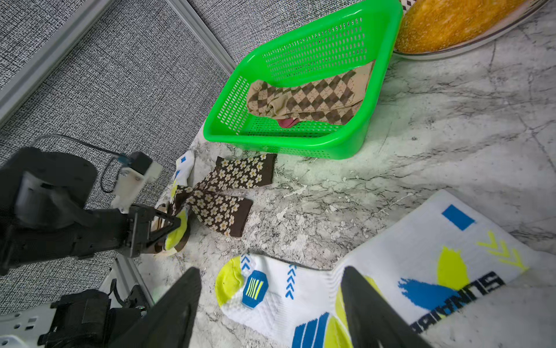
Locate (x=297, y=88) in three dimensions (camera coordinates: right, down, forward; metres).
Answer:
(0.058, -0.164, 0.425)

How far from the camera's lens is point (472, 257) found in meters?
0.193

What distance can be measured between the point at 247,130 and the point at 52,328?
1.592 feet

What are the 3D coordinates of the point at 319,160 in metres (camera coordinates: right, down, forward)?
(0.089, -0.014, 0.355)

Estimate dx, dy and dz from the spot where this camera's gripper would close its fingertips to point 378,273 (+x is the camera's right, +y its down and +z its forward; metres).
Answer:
(0.125, 0.063, 0.131)

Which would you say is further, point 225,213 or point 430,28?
point 225,213

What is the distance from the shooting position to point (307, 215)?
0.320m

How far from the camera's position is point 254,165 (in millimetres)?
445

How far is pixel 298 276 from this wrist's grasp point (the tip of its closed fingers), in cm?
21.0

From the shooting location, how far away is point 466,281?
0.189 meters

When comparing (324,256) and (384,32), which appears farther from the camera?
(384,32)

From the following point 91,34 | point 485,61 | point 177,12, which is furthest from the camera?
point 177,12

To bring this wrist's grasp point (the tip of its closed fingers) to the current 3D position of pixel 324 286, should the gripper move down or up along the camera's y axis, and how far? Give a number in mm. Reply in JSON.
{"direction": "down", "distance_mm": 93}

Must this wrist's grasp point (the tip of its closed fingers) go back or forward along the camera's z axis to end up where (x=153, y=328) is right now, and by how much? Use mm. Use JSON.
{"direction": "back", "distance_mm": 33}

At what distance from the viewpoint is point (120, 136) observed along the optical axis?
2.029 feet

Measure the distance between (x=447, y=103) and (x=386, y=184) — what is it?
13.6 cm

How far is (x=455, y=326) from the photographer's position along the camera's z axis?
0.180 m

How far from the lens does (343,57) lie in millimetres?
396

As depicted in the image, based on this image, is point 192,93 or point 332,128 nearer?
point 332,128

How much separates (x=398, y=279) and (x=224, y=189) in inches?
14.50

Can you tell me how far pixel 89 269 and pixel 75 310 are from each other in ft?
1.173

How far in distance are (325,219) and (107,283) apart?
71.3 cm

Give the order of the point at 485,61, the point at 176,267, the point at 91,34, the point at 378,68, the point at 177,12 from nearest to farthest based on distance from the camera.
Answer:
1. the point at 378,68
2. the point at 485,61
3. the point at 176,267
4. the point at 91,34
5. the point at 177,12

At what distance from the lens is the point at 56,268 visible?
54.8 centimetres

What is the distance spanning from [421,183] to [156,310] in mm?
296

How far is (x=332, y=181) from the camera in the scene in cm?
32.1

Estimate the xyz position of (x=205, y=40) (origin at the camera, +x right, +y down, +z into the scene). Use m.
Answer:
(-0.250, -0.457, 0.745)
